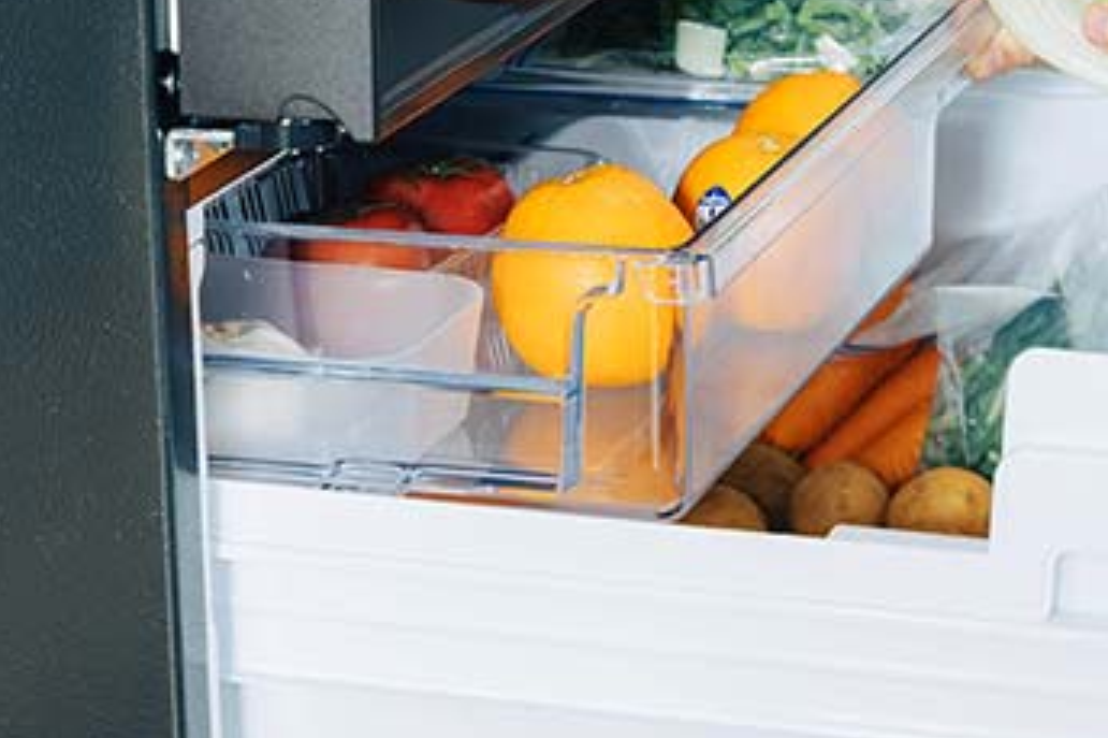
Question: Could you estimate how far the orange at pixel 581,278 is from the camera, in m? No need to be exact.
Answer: Around 1.6 m

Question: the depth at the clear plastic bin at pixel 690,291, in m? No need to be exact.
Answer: Around 1.6 m

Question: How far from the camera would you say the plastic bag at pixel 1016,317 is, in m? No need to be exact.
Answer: Around 2.0 m

